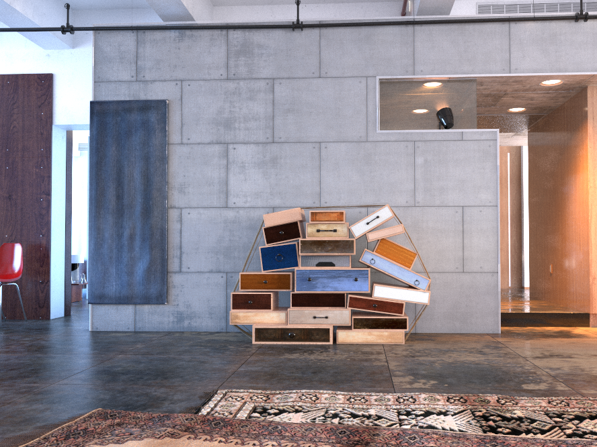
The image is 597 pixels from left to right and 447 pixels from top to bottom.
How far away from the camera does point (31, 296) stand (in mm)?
7684

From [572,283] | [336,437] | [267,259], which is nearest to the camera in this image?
[336,437]

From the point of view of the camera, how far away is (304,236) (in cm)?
592

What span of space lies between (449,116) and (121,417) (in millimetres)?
4609

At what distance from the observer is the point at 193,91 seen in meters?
6.55

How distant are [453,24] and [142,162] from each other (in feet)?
11.9

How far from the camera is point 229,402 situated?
328 centimetres

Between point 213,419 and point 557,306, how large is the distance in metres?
5.73

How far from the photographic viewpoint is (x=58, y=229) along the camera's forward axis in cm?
792

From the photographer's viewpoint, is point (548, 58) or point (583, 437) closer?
point (583, 437)

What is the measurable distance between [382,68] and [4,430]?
492 cm

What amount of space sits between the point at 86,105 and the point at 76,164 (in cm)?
941

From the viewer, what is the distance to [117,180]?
655 centimetres

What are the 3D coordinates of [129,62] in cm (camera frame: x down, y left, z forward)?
(-176, 185, 663)

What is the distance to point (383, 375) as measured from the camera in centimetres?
407

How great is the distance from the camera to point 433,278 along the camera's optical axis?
6.19m

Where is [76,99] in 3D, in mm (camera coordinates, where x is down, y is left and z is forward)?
(-1584, 2838, 7778)

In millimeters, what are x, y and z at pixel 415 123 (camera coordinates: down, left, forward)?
(-1075, -1264, 6390)

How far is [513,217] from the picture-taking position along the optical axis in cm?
1091

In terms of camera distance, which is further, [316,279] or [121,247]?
[121,247]

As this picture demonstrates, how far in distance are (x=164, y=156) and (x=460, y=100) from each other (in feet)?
10.6

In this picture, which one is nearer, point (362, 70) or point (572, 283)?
point (362, 70)

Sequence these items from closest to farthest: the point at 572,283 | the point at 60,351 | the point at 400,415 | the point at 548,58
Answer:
the point at 400,415 → the point at 60,351 → the point at 548,58 → the point at 572,283
